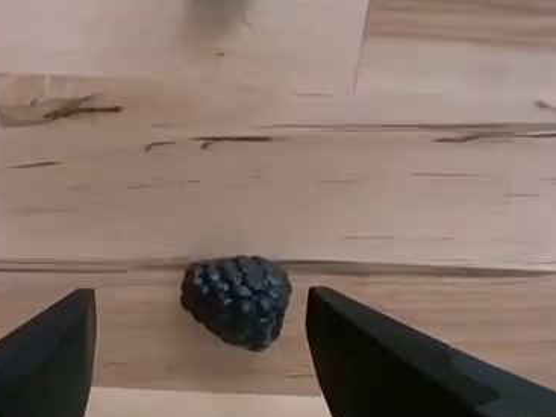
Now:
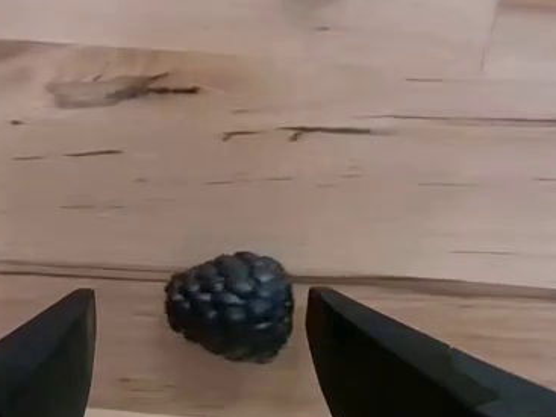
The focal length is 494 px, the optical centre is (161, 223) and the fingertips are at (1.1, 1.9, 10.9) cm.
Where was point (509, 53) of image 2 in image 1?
[377, 72]
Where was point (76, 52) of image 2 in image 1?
[15, 79]
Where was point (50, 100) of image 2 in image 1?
out of view
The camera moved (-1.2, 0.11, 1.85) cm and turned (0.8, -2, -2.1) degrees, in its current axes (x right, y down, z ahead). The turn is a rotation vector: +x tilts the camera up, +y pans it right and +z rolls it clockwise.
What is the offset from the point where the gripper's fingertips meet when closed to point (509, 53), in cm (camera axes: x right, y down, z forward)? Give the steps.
Match in image 1: (377, 72)
Lens distortion: small
Corrected for the turn = (377, 72) rotated by (-0.8, 2, 2.1) degrees = (402, 86)
Parallax in x = 402 - 509 = -107 px
Pixels from centre = 402 - 161 = 241 px
Depth = (focal length × move right - pixels from centre × move ahead) / parallax = (494 × (-1.2) - 241 × 1.85) / (-107) = (-592.8 - 445.85) / (-107) = -1038.65 / (-107) = 9.7 cm
Right of the camera ≈ 7.0 cm
Down from the camera ≈ -3.4 cm
Offset = (right, down, depth) - fingertips = (7.0, -3.4, 9.7) - (1.1, 1.9, 10.9) = (5.9, -5.3, -1.2) cm
Between the fingers? no
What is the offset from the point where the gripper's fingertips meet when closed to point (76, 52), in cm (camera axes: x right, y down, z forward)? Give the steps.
Match in image 1: (15, 79)
Lens distortion: small
Corrected for the turn = (15, 79) rotated by (-0.8, 2, 2.1) degrees = (39, 83)
Parallax in x = 39 - 76 = -37 px
Pixels from centre = 39 - 161 = -122 px
Depth = (focal length × move right - pixels from centre × move ahead) / parallax = (494 × (-1.2) - (-122) × 1.85) / (-37) = (-592.8 - (-225.7)) / (-37) = -367.1 / (-37) = 9.9 cm
Right of the camera = (x - centre x) × depth / focal length = (76 - 161) × 9.9 / 494 = -1.7 cm
Down from the camera = (y - centre y) × depth / focal length = (52 - 223) × 9.9 / 494 = -3.4 cm
Offset = (right, down, depth) - fingertips = (-1.7, -3.4, 9.9) - (1.1, 1.9, 10.9) = (-2.8, -5.3, -1.0) cm
Between the fingers? no
